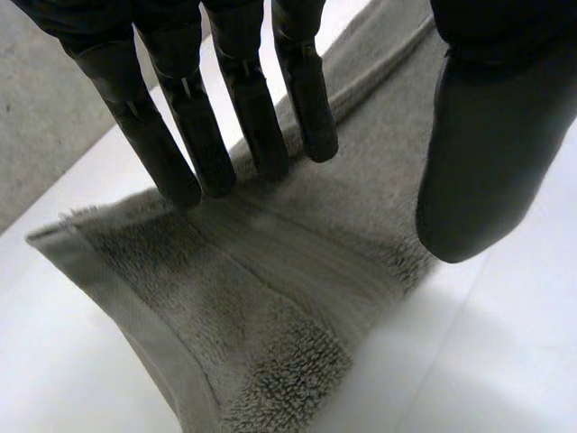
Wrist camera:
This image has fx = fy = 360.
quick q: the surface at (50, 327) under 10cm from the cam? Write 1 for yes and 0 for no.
0
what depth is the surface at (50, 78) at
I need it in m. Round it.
The surface at (50, 78) appears at a camera distance of 0.47m.
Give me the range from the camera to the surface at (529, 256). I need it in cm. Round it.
The surface at (529, 256) lies at roughly 19cm from the camera.
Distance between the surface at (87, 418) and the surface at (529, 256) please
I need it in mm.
The distance separating the surface at (87, 418) and the surface at (529, 256) is roughly 263mm.
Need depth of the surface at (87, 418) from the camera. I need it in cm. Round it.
Seen from the camera, the surface at (87, 418) lies at a depth of 20cm.
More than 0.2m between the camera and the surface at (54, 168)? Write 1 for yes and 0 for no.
1
